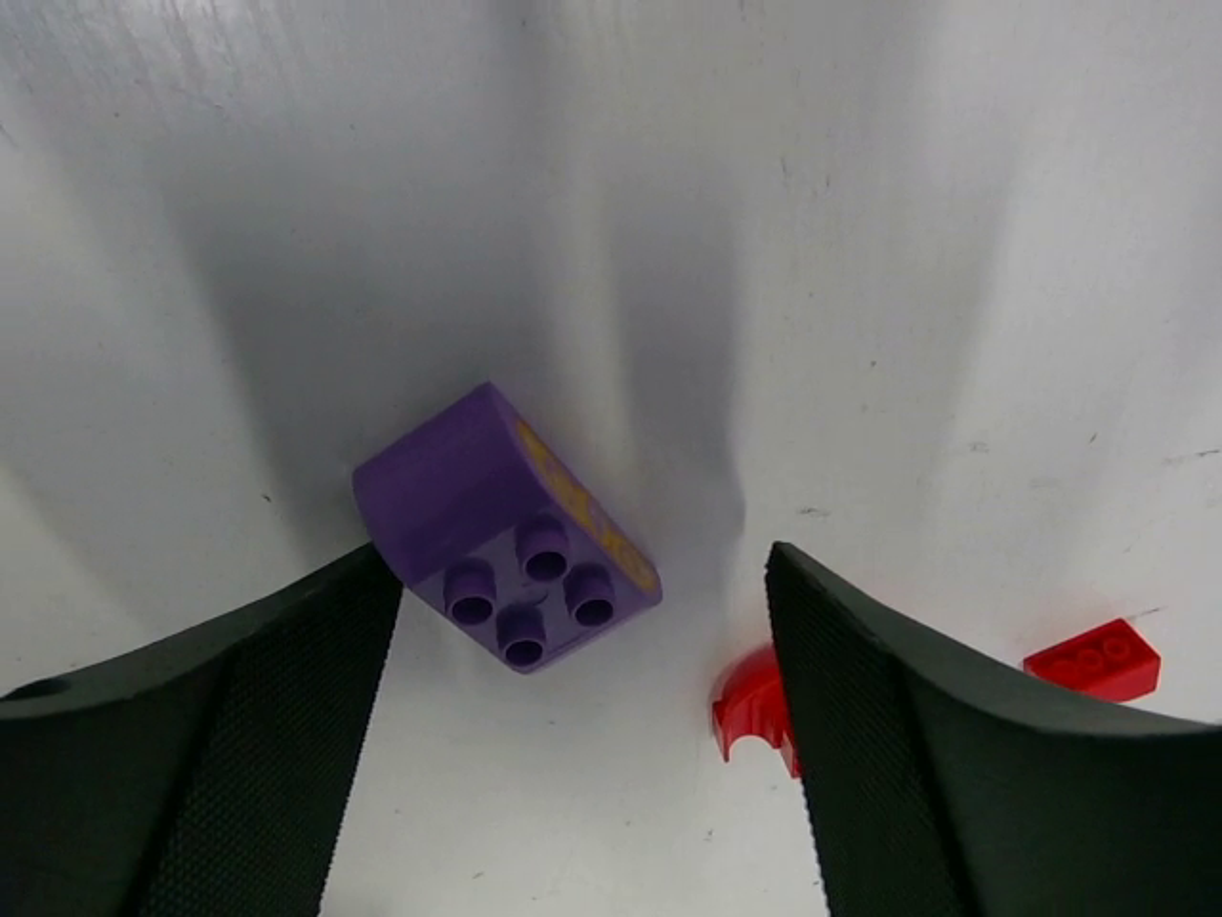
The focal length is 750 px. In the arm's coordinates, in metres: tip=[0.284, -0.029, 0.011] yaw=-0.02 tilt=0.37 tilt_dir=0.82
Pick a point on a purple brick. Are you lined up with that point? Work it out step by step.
Purple brick: pixel (482, 520)
Spot straight below the gripper: (578, 552)
Offset right in the image ≈ -0.018 m
Offset up in the image ≈ 0.022 m
Image right, in the arm's axes = (cos(yaw), sin(yaw)) = (cos(-0.02), sin(-0.02)) = (1.000, -0.020)
Image up, in the arm's axes = (-sin(yaw), cos(yaw)) = (0.020, 1.000)
Move = offset right × image right + offset up × image up = -0.018 × (1.000, -0.020) + 0.022 × (0.020, 1.000) = (-0.018, 0.022) m
Goal = tip + move = (0.284, -0.029) + (-0.018, 0.022) = (0.266, -0.007) m
Length of the move = √((-0.018)² + 0.022²) = 0.028 m
Lined up (within 0.02 m)? 0.028 ≥ 0.02, so no
